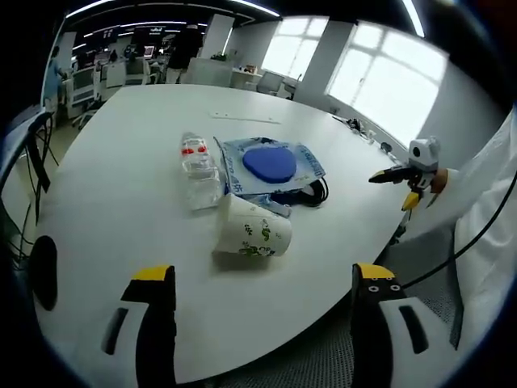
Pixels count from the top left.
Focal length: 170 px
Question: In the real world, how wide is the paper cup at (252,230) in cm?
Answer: 5.9 cm or so.

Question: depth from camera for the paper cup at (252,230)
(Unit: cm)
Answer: Depth: 18.5 cm.

